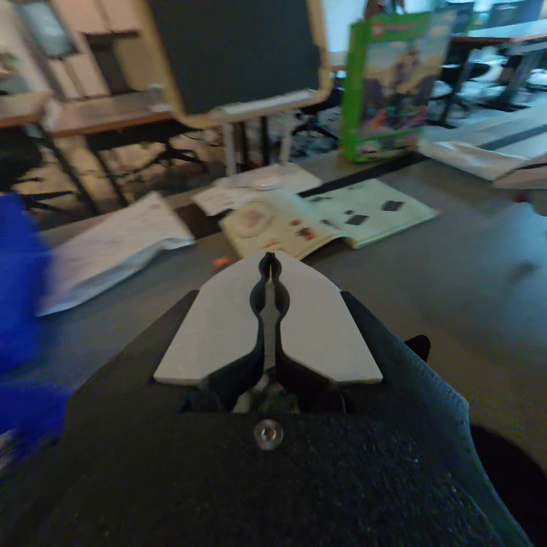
### how much farther is the surface at <74, 11> compared to the surface at <233, 229>
Give it in meters. A rough figure will do. Format: JSON
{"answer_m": 3.79}

### Tell me how far into the scene the surface at <113, 474> sits, measured from the camera. Give it in meters. A rough figure will do. Format: JSON
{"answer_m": 0.04}

### What's the range from the camera to the green set box at <391, 84>, in meters? A rough figure will do. Format: JSON
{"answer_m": 0.52}

